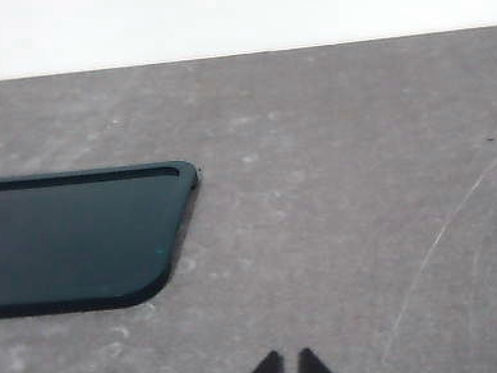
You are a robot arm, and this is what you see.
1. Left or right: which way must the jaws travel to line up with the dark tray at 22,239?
Left
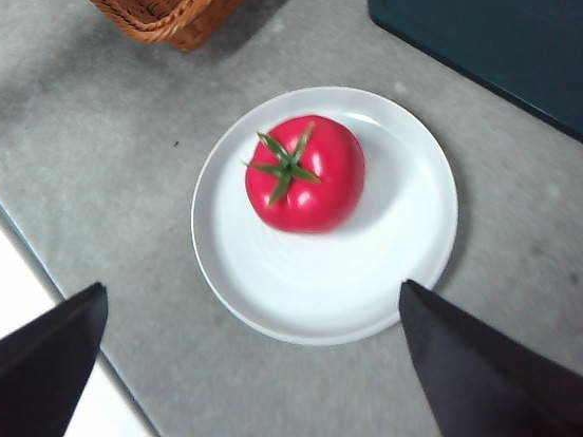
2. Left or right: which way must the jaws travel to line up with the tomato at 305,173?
Right
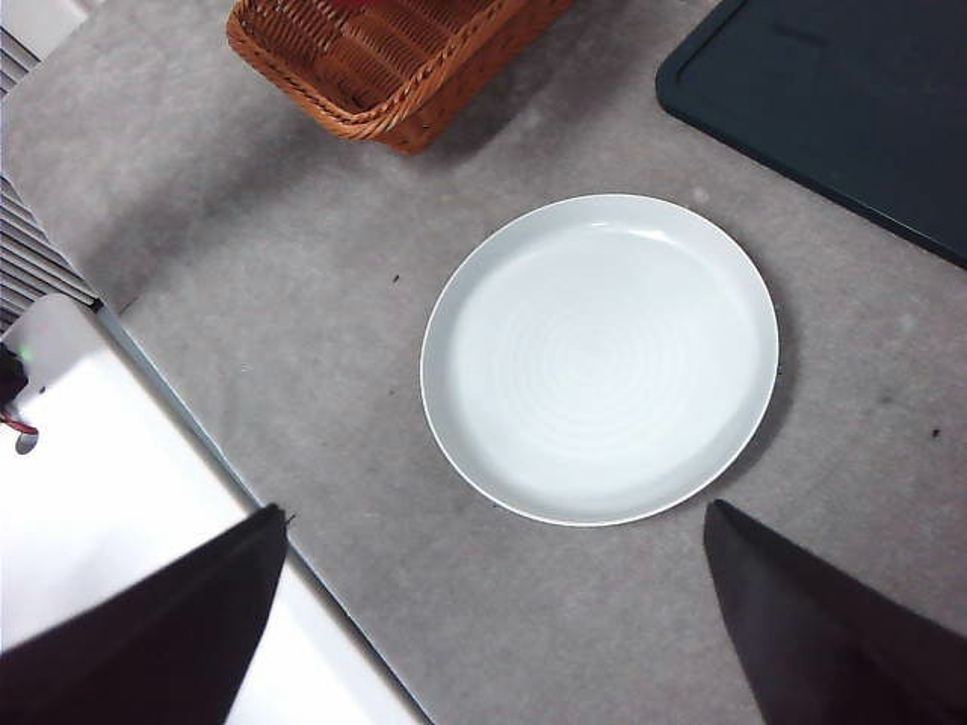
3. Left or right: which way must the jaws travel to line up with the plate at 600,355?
Right
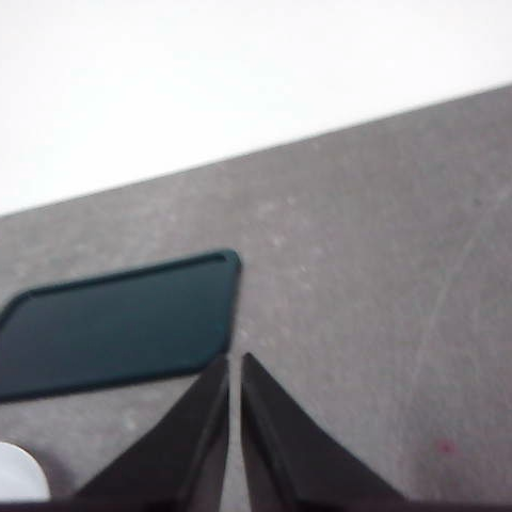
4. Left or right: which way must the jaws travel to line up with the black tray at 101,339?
Left
